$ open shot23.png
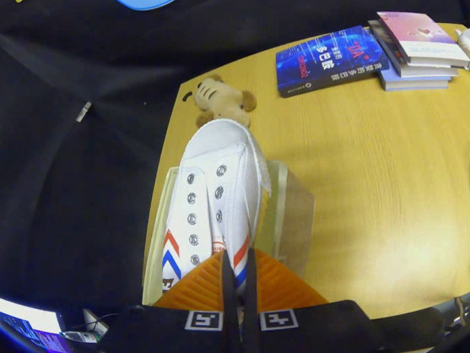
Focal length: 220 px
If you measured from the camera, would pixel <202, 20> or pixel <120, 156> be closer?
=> Pixel <202, 20>
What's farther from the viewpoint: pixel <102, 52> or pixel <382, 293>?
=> Pixel <102, 52>
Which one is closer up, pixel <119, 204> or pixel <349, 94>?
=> Pixel <349, 94>
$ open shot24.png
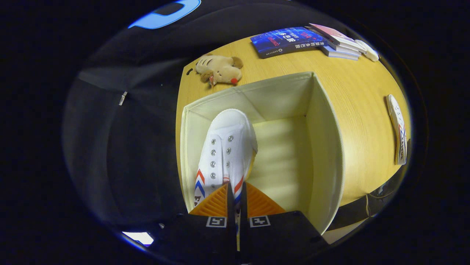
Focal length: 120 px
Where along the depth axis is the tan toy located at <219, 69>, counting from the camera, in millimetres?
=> 315 millimeters
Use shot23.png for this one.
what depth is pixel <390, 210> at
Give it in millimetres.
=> 294 millimeters
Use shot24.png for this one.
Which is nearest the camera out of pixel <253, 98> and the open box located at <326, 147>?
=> The open box located at <326, 147>
